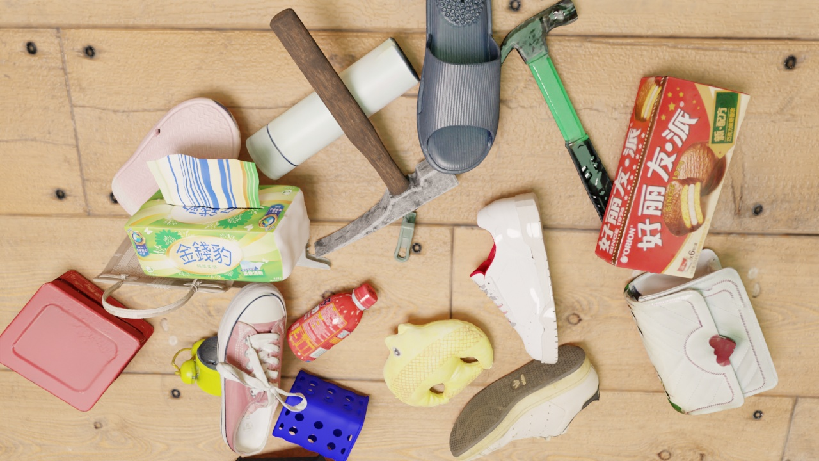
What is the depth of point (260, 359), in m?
0.74
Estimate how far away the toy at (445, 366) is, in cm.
84.6
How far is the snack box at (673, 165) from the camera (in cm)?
73.5
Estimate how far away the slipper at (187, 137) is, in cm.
77.7
